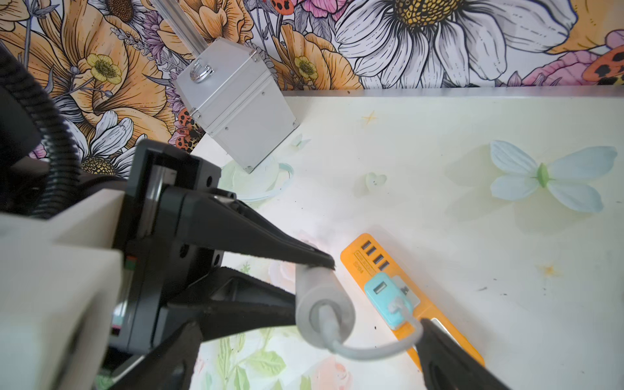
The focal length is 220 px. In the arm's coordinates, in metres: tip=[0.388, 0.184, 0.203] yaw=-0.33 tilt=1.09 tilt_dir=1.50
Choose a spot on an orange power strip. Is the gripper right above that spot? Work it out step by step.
Orange power strip: at (365, 257)
Where the gripper would land: (307, 328)
Error right in the picture ≈ -0.005 m (as if seen from straight overhead; perspective puts the point's pixel right of the landing spot)
Error up in the picture ≈ 0.085 m
Picture right, in the arm's axes = (cos(yaw), sin(yaw)) = (cos(-0.33), sin(-0.33)) = (0.946, -0.324)
Picture up, in the arm's axes = (-sin(yaw), cos(yaw)) = (0.324, 0.946)
Move = error right · picture right + error up · picture up = -0.005 · (0.946, -0.324) + 0.085 · (0.324, 0.946) = (0.023, 0.082) m
Target = tip + move = (0.388, 0.184) + (0.023, 0.082) = (0.411, 0.266) m
Length of the move = √(0.023² + 0.082²) = 0.085 m
Lined up (within 0.02 m)? 0.085 ≥ 0.02, so no
